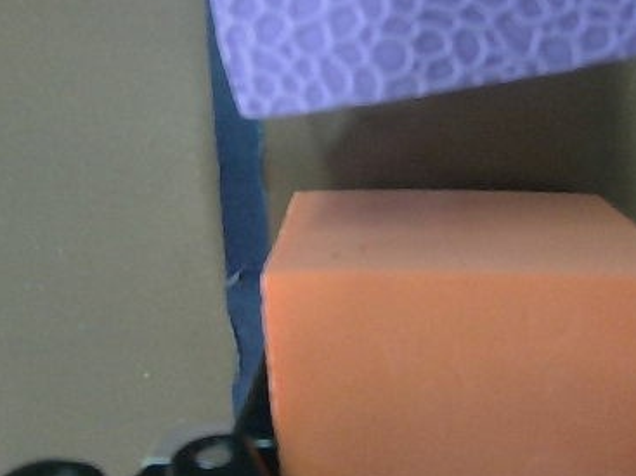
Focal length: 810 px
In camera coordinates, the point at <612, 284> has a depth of 11.0 centimetres.
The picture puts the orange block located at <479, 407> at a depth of 11.7 centimetres.
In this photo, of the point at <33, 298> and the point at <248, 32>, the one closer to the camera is the point at <248, 32>.
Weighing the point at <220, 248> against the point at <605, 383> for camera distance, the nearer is the point at <605, 383>.
